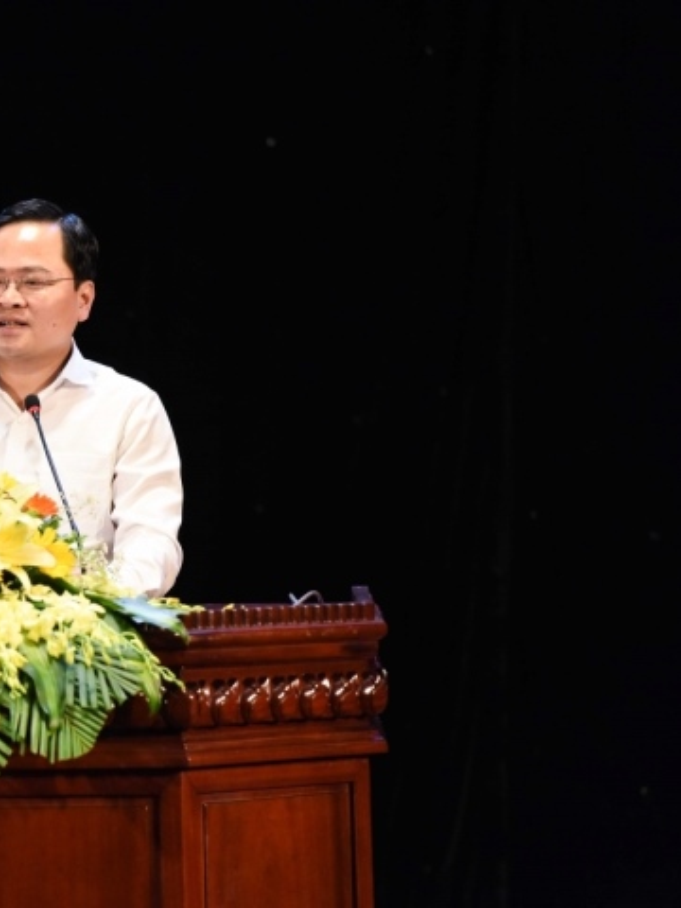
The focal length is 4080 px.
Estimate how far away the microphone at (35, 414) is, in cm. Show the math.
Edge pixels: (31, 394), (77, 542)
True size across the view ≈ 24.0 cm
Size in the image = √((77 − 31)² + (542 − 394)²) = 155 px
Depth = focal length × true size ÷ size in the image = 4080 × 24.0 ÷ 155 = 631.7 cm
